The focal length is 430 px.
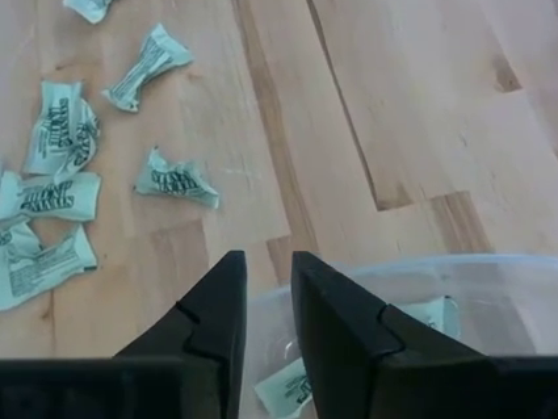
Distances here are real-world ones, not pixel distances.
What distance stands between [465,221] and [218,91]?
0.146 metres

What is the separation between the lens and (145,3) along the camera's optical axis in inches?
10.47

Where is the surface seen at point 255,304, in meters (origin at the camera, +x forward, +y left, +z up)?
(0.208, 0.012, -0.046)

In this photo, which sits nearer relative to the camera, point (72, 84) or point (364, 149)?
point (364, 149)

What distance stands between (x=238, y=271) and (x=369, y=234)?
5.14 inches

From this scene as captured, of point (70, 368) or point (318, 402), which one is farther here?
point (318, 402)

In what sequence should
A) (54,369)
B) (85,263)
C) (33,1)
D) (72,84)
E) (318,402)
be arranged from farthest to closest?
(33,1) > (72,84) > (85,263) > (318,402) > (54,369)

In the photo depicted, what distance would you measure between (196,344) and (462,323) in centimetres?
16.8

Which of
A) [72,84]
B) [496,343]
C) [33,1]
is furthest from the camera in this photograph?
[33,1]

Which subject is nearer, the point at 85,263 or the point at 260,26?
the point at 85,263

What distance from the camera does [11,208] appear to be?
0.228m

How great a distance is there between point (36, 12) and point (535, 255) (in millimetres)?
329

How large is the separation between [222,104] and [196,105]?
1.5 cm

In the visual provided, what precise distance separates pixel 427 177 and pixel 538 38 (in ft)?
0.320

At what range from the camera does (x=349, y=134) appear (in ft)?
0.748

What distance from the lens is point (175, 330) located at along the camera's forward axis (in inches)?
2.57

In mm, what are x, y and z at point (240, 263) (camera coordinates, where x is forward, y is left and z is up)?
(100, 9, -13)

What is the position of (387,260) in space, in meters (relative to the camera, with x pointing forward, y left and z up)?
(0.208, -0.051, -0.024)

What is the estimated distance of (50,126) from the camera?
0.243 meters

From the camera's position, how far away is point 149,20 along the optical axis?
26.2 cm

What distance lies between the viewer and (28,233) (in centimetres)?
22.4

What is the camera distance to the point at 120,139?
9.44 inches

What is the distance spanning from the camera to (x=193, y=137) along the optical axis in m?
0.236
